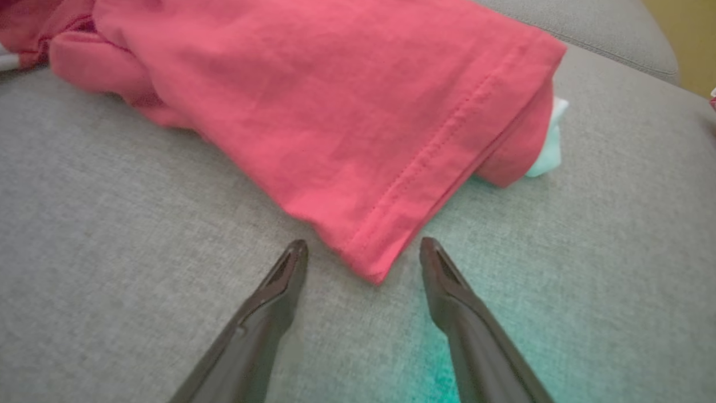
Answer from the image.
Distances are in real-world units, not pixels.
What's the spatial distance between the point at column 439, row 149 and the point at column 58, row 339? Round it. approx. 6 inches
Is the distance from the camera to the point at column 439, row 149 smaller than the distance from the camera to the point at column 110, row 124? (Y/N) Y
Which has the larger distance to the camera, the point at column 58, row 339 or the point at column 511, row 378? the point at column 58, row 339
